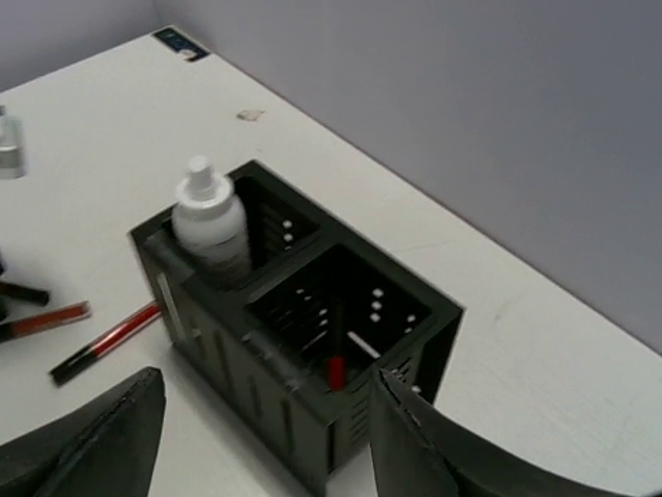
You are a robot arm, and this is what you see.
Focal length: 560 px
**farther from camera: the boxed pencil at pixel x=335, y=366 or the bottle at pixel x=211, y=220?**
the boxed pencil

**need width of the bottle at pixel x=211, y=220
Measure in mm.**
around 46 mm

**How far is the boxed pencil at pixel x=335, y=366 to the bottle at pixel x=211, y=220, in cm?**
around 14.8 cm

